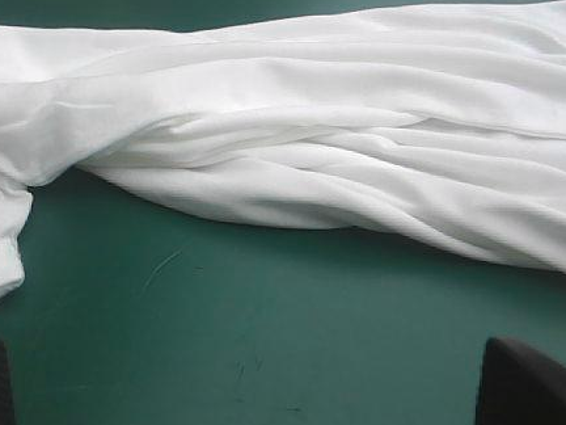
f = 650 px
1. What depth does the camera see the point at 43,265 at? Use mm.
That's 245 mm.
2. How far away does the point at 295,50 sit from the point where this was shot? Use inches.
About 13.0 in.
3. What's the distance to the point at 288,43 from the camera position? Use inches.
Roughly 13.0 in.
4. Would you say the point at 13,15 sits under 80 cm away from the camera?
yes
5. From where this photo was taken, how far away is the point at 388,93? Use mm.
Approximately 319 mm.
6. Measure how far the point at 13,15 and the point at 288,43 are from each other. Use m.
Around 0.158 m.
